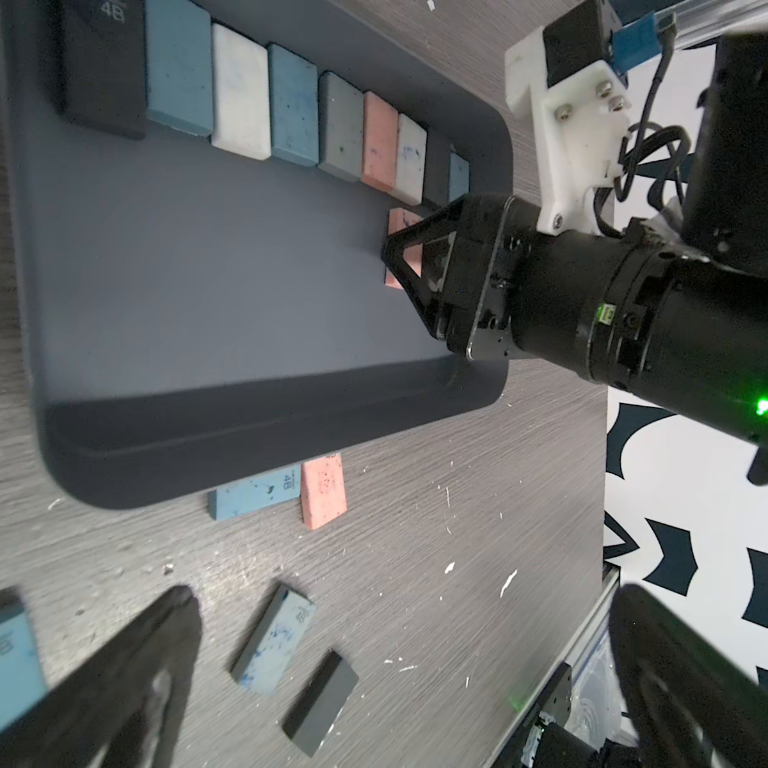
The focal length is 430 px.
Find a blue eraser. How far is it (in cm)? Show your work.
Pixel: (195, 97)
Opposite edges: (147, 68), (211, 67)
Apparent size = √((211 - 147)² + (68 - 67)²) = 64 px
Real size ≈ 2.4 cm
Depth = focal length × real size / apparent size = 430 × 2.4 / 64 = 16.1 cm
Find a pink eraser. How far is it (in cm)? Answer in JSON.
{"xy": [379, 113], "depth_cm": 24.5}
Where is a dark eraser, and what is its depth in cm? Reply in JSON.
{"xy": [105, 33], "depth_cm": 15.0}
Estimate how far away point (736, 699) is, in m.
0.063
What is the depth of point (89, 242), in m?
0.159
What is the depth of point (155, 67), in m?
0.161
